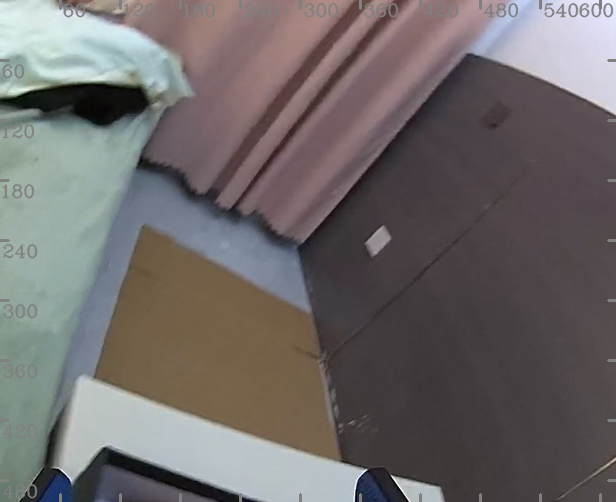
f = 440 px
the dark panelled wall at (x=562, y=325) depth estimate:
813 mm
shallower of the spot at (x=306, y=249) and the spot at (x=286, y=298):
the spot at (x=286, y=298)
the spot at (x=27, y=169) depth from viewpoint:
400 mm
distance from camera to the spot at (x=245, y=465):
304 mm
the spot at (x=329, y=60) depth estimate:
1435 mm
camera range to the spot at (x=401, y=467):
923 mm
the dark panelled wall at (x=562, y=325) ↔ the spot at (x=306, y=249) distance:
1215 mm
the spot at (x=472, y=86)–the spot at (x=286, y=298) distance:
1087 mm
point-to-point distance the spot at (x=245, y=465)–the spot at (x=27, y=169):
380 mm
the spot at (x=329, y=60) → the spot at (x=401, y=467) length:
1279 mm
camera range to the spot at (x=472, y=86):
1494 mm
